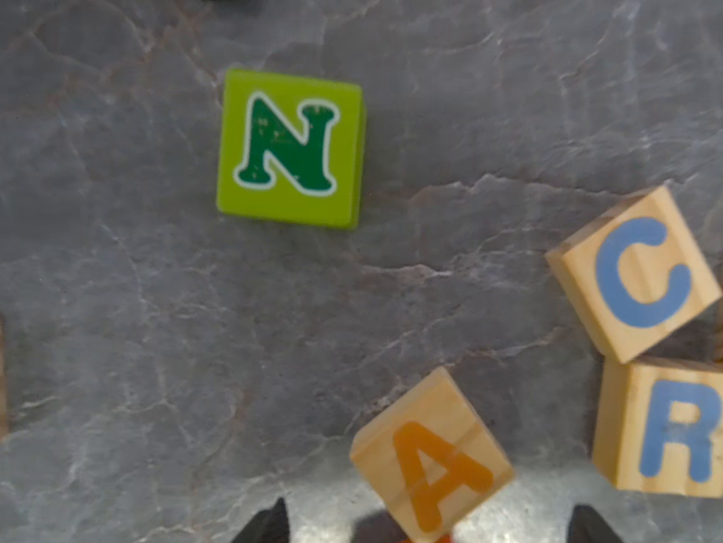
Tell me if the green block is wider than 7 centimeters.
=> No.
